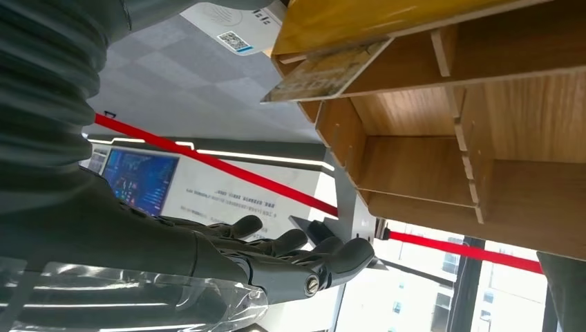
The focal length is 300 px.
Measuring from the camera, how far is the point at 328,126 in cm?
24.2

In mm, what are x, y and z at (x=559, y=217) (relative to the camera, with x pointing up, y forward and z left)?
(-31, 195, -177)

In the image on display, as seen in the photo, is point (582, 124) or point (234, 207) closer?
point (582, 124)

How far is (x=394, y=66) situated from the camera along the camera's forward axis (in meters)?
0.169

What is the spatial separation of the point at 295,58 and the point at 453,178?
14.6cm

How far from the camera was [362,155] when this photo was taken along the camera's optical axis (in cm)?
27.8

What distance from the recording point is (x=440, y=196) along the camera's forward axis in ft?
0.733

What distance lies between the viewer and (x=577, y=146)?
188mm

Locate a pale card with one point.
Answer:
(325, 72)

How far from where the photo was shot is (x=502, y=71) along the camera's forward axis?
129 mm

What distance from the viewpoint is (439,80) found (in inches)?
5.80

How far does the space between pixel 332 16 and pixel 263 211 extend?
3473 mm

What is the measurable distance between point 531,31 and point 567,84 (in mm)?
60

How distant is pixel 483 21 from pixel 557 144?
110 mm

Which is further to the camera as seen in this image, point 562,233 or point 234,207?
point 234,207

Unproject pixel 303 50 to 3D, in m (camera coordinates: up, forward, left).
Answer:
(0.072, 0.180, -0.007)

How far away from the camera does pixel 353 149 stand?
267 mm

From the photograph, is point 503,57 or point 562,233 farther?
point 562,233
